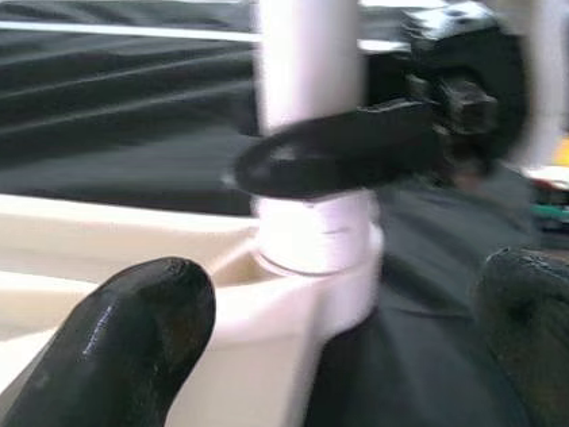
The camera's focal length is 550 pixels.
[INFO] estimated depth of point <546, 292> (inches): 3.0
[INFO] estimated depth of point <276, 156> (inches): 7.2
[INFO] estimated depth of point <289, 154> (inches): 7.1
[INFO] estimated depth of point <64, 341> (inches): 2.7
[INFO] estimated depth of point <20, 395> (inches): 2.4
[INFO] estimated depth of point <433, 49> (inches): 7.2
